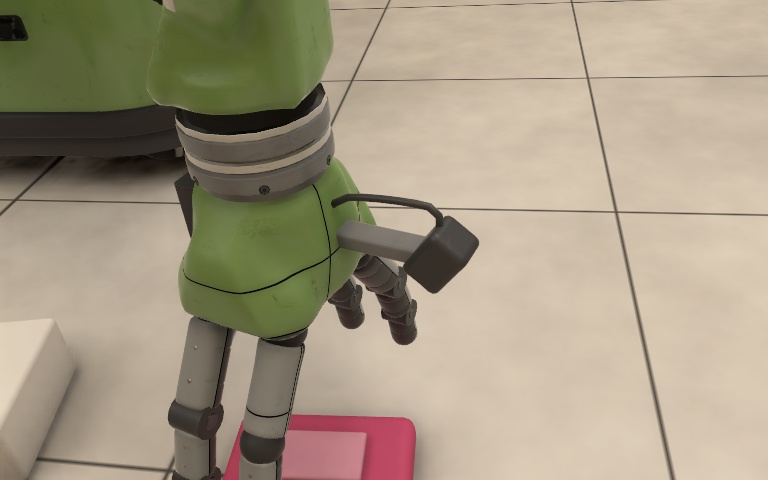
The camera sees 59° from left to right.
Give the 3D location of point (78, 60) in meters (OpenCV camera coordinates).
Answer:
(-0.281, -0.165, 0.629)

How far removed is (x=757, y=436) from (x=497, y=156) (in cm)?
37.6

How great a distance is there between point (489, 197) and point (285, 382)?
402 mm

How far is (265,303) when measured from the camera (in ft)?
0.873

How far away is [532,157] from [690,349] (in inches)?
11.26

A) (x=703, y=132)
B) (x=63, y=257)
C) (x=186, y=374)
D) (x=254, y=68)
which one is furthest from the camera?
(x=703, y=132)

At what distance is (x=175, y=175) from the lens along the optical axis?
2.389 feet

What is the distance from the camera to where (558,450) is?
413mm

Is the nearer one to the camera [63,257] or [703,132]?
[63,257]

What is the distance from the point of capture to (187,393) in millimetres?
299

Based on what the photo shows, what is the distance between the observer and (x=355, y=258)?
0.299 meters

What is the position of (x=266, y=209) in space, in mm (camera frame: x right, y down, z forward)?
(-45, -12, 262)

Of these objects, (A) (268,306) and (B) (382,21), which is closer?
(A) (268,306)

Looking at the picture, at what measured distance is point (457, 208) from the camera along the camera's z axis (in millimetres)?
635

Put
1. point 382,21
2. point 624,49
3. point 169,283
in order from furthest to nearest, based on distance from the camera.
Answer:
1. point 382,21
2. point 624,49
3. point 169,283

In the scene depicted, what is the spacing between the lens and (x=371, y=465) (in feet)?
1.276

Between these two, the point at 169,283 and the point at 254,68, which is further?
the point at 169,283

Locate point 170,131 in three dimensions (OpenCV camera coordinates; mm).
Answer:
(-216, -110, 691)

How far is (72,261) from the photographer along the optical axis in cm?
61.4

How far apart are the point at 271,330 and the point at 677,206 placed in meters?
0.462

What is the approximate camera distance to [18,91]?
65.9 centimetres

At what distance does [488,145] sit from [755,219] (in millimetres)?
265

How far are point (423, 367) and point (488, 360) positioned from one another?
0.150ft
